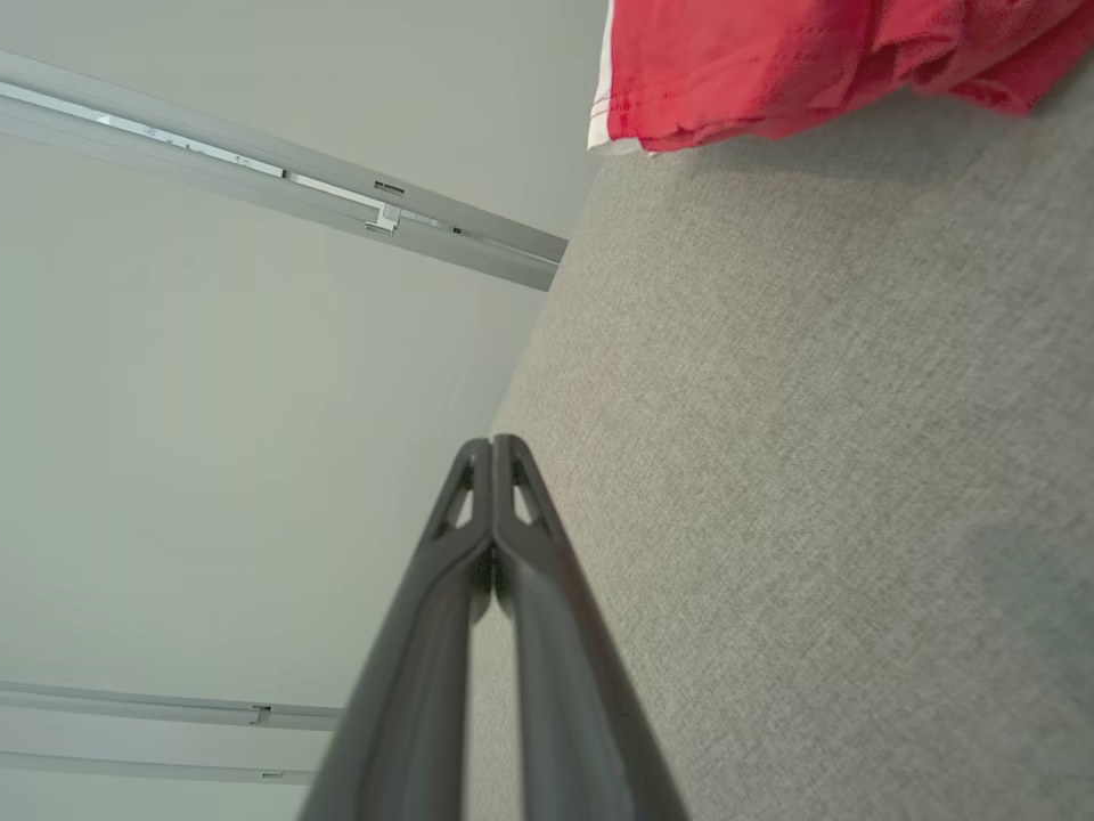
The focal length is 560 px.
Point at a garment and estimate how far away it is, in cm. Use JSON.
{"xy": [770, 57], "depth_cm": 12.6}
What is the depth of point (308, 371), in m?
0.769
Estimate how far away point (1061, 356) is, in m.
0.112
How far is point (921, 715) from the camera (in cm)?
12.4
